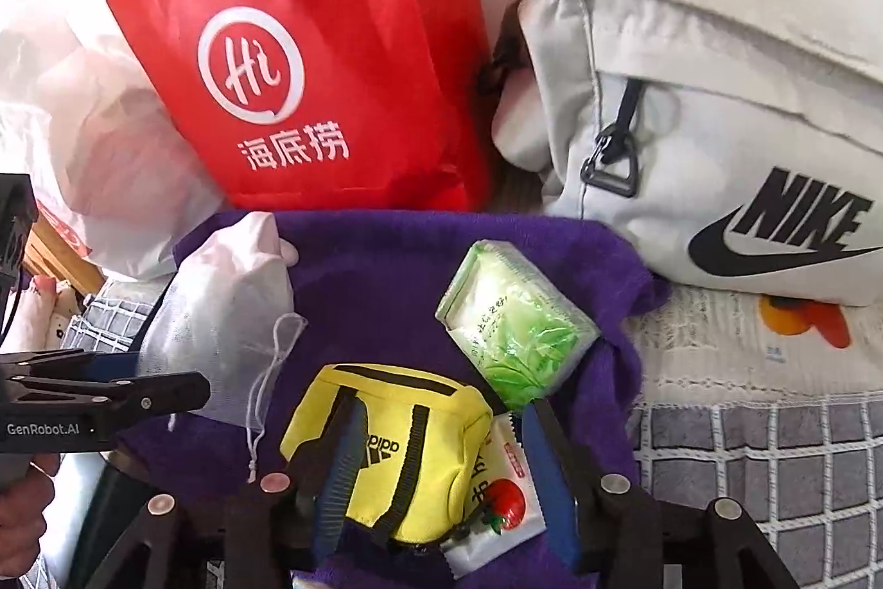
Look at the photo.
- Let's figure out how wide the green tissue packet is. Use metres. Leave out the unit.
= 0.054
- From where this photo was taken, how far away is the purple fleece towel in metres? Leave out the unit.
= 0.261
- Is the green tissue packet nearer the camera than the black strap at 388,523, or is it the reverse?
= black strap
